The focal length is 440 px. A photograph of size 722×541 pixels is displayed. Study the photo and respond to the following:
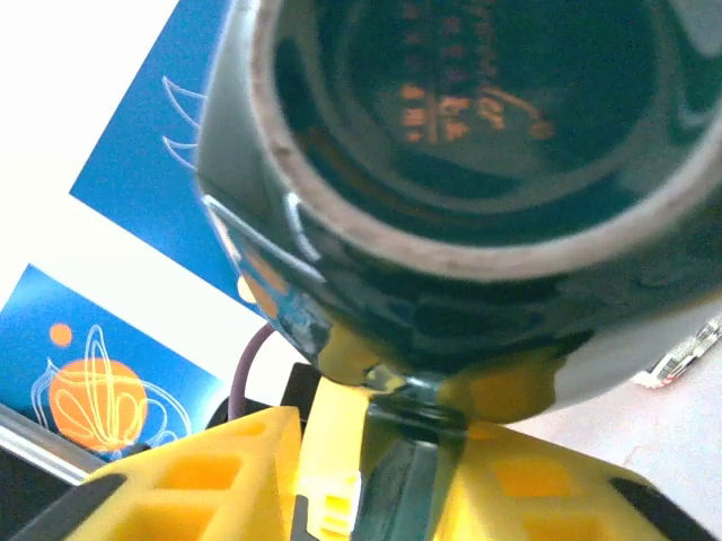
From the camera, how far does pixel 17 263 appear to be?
0.68 metres

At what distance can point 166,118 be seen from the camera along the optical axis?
0.65 m

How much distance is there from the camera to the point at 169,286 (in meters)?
0.69

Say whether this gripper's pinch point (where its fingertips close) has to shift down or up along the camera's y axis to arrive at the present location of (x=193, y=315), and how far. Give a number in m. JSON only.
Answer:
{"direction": "down", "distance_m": 0.036}

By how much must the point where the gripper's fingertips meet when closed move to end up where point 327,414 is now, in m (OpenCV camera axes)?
(-0.010, 0.006, 0.028)

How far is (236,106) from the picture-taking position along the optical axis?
0.06 metres

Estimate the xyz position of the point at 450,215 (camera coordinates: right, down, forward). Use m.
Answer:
(0.011, -0.007, 0.055)

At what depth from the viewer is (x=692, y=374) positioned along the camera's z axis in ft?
1.48

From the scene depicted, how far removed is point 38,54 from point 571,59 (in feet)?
2.63

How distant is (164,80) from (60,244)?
0.969 ft

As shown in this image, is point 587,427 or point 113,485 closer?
point 113,485

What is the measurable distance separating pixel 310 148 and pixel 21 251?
0.80 metres

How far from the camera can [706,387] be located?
43.1 cm

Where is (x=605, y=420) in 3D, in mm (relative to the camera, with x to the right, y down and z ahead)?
(288, 176, 514)

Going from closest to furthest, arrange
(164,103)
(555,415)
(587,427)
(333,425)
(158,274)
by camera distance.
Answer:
(333,425) → (587,427) → (555,415) → (164,103) → (158,274)

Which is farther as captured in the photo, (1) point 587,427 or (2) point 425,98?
(1) point 587,427

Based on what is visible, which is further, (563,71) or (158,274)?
(158,274)

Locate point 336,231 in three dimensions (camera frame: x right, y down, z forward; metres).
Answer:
(-0.003, -0.005, 0.053)

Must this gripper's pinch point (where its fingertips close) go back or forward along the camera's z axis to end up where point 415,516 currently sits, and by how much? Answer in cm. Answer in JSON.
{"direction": "back", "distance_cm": 2.0}

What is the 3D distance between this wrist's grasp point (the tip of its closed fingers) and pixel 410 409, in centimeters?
2.3

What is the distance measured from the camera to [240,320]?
0.70 m

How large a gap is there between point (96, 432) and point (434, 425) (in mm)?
829

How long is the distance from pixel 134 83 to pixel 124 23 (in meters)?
0.08

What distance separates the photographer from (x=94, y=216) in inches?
26.27

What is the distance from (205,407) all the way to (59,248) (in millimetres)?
336

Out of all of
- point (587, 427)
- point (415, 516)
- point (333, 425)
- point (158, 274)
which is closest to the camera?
point (415, 516)

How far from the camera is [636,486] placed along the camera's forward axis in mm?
62
